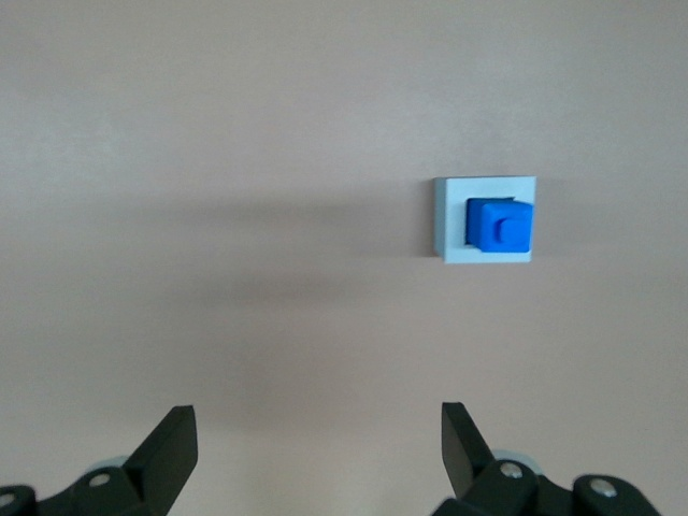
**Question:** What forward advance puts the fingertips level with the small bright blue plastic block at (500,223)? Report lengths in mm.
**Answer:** 230mm

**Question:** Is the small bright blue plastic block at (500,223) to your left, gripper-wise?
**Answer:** no

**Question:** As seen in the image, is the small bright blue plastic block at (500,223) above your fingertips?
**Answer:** yes

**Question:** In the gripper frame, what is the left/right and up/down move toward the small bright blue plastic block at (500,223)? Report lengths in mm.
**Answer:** right by 146mm / up by 57mm

